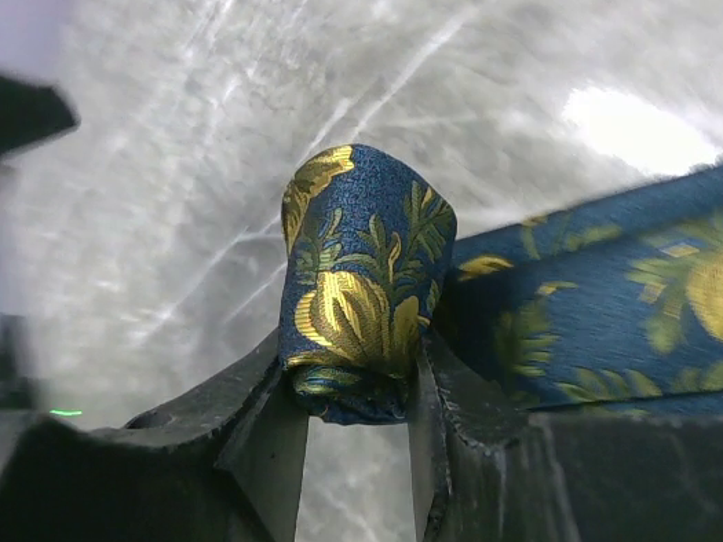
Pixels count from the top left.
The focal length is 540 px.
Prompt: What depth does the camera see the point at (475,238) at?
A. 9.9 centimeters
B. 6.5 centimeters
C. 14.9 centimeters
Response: C

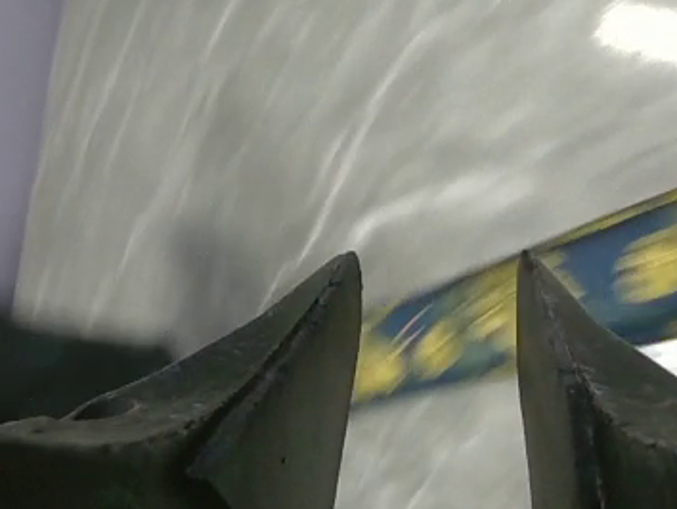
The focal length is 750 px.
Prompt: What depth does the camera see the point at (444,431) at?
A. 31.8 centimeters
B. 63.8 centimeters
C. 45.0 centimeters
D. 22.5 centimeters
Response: A

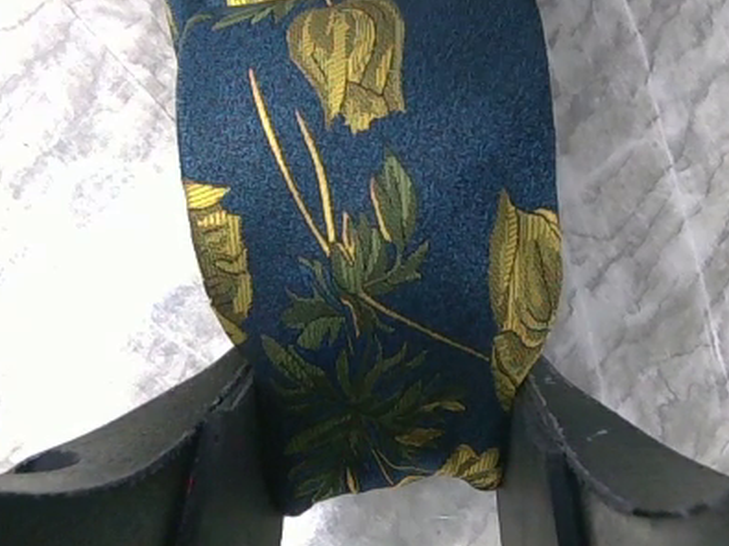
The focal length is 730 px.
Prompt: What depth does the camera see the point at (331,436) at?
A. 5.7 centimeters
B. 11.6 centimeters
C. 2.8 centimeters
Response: B

